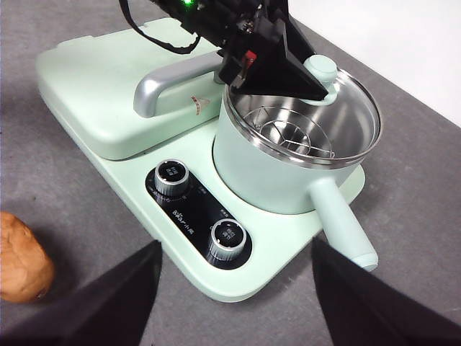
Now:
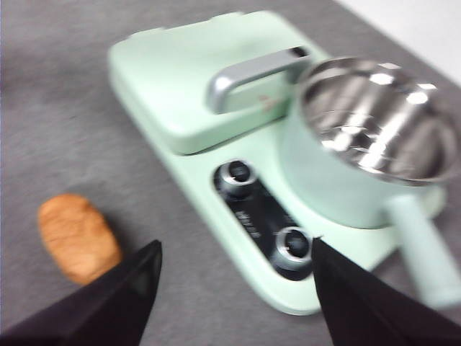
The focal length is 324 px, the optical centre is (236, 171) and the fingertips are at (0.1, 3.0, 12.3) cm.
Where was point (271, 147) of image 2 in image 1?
[206, 146]
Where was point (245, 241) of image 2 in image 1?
[182, 238]
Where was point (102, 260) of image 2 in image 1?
[34, 273]
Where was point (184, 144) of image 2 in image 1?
[115, 149]
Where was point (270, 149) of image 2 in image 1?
[205, 148]
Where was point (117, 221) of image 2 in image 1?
[52, 235]
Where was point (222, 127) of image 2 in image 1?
[154, 130]
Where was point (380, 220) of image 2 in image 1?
[308, 204]
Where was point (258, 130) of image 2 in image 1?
[193, 131]
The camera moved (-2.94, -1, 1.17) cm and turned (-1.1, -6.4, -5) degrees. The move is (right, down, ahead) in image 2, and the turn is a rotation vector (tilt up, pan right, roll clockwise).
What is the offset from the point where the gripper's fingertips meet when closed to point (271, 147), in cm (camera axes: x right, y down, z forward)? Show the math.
Match in image 1: (206, 146)
Lens distortion: small
Corrected for the turn = (206, 146) rotated by (1.1, 6.4, 5) degrees = (245, 139)
Shift in x = 245 - 271 = -26 px
Pixels from centre = 245 - 236 = 9 px
Depth = (focal length * move right - pixels from centre * move ahead) / shift = (324 * (-2.94) - 9 * 1.17) / (-26) = (-952.56 - 10.53) / (-26) = -963.09 / (-26) = 37.0 cm
Right of the camera = (x - centre x) * depth / focal length = (271 - 236) * 37.0 / 324 = 4.0 cm
Down from the camera = (y - centre y) * depth / focal length = (147 - 171) * 37.0 / 324 = -2.7 cm
From the fingertips = (right, down, depth) - fingertips = (4.0, -2.7, 37.0) - (0.1, 3.0, 12.3) = (3.9, -5.7, 24.7) cm
Between the fingers? no
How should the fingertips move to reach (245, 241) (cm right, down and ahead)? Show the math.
Match in image 1: (182, 238)
Lens distortion: small
Corrected for the turn = (182, 238) rotated by (1.1, 6.4, 5) degrees = (214, 227)
Shift in x = 214 - 245 = -31 px
Pixels from centre = 214 - 236 = -22 px
Depth = (focal length * move right - pixels from centre * move ahead) / shift = (324 * (-2.94) - (-22) * 1.17) / (-31) = (-952.56 - (-25.74)) / (-31) = -926.82 / (-31) = 29.9 cm
Right of the camera = (x - centre x) * depth / focal length = (245 - 236) * 29.9 / 324 = 0.8 cm
Down from the camera = (y - centre y) * depth / focal length = (241 - 171) * 29.9 / 324 = 6.5 cm
From the fingertips = (right, down, depth) - fingertips = (0.8, 6.5, 29.9) - (0.1, 3.0, 12.3) = (0.7, 3.5, 17.6) cm
Between the fingers? no
